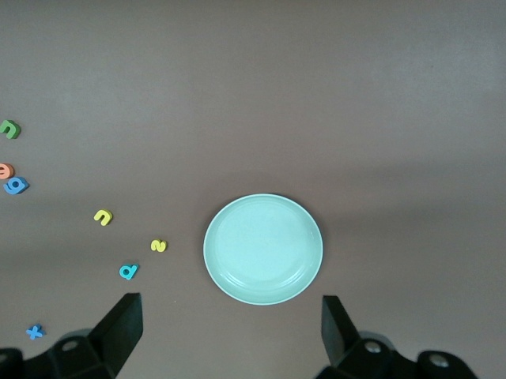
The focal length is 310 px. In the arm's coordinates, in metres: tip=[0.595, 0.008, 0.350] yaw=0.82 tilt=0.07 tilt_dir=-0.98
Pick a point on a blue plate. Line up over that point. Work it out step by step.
Blue plate: pixel (262, 241)
Spot straight below the gripper: (249, 187)
Error right in the picture: about 0.021 m
Error up in the picture: about -0.093 m
Picture right, in the arm's axes = (cos(yaw), sin(yaw)) = (cos(0.82), sin(0.82)) = (0.682, 0.731)
Picture up, in the arm's axes = (-sin(yaw), cos(yaw)) = (-0.731, 0.682)
Move = error right * picture right + error up * picture up = 0.021 * (0.682, 0.731) + (-0.093) * (-0.731, 0.682) = (0.082, -0.048) m
New position = tip + move = (0.595, 0.008) + (0.082, -0.048) = (0.677, -0.040) m
Length of the move = sqrt(0.082^2 + (-0.048)^2) = 0.095 m
Already lined up (within 0.02 m)? 0.095 >= 0.02, so no
